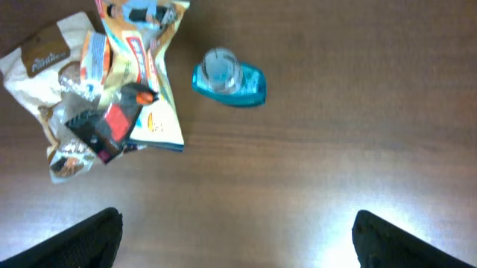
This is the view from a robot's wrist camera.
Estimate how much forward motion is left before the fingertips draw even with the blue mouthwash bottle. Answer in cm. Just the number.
11.7
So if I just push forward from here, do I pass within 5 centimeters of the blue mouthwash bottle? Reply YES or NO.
YES.
